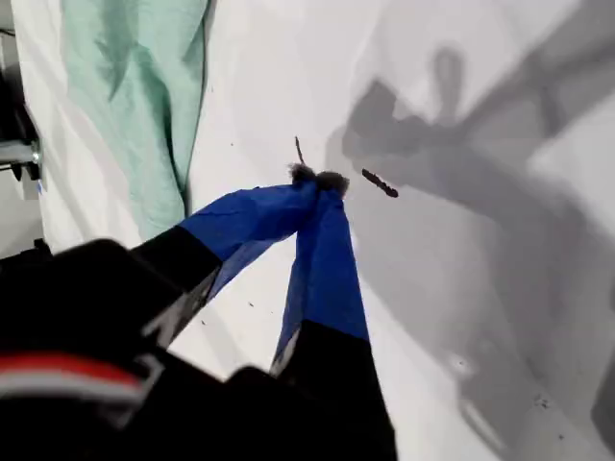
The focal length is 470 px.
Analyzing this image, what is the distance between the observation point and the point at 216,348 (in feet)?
0.909

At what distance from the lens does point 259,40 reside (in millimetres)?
163

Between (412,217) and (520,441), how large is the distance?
0.219 feet

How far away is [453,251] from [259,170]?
0.089 meters

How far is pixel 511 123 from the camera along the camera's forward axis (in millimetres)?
104

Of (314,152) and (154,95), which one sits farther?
(154,95)

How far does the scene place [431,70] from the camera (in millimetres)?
115

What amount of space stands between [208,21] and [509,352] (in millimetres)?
158

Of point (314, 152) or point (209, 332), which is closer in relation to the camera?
point (314, 152)

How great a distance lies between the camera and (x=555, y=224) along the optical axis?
4.07 inches

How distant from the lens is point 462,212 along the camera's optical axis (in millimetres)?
120

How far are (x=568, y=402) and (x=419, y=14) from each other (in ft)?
0.326

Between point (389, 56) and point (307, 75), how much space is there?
0.034 meters

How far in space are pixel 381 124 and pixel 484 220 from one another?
0.039 metres

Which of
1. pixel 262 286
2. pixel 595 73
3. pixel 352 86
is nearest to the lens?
pixel 595 73

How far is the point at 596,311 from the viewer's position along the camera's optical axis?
0.335 ft

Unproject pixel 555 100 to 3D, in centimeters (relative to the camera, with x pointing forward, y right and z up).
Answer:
(9.6, 5.1, 2.6)

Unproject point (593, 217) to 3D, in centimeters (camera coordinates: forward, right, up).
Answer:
(9.7, 5.9, 0.3)

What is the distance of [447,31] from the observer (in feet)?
0.358

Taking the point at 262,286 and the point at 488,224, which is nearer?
the point at 488,224

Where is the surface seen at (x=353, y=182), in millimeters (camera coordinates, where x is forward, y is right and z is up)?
(148, 15, 15)

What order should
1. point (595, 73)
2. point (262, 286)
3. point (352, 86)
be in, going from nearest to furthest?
point (595, 73)
point (352, 86)
point (262, 286)

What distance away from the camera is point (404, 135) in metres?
0.127
